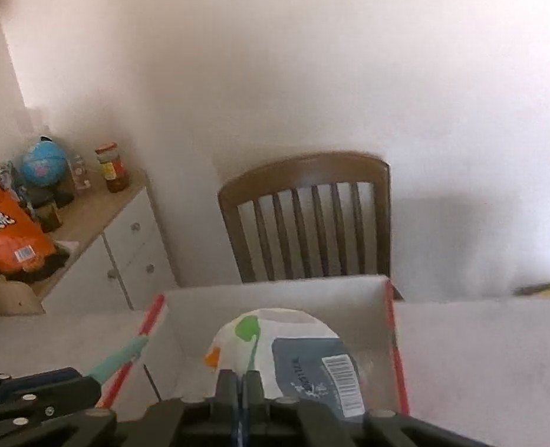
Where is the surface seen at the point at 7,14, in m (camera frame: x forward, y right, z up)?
(1.046, -0.785, 0.668)

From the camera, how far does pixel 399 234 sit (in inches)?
49.06

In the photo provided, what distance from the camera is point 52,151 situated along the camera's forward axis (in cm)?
114.5

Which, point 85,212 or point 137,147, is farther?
point 137,147

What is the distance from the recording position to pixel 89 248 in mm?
922

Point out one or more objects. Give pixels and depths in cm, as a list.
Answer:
- white-and-grey packet (297, 352): 14.0 cm

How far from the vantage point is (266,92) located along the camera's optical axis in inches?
43.78

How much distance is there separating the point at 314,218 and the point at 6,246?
2.571ft

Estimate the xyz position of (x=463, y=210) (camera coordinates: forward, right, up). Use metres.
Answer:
(1.186, 0.543, 0.049)

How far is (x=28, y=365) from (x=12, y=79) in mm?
954

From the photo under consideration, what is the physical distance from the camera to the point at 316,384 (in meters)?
0.13

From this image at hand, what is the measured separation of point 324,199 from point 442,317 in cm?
67.0

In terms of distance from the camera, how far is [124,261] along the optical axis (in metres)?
1.07

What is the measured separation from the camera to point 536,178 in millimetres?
1109

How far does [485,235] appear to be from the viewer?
47.65 inches

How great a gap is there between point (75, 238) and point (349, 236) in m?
0.72

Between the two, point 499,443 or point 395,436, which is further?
point 499,443

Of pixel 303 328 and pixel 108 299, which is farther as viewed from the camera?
pixel 108 299
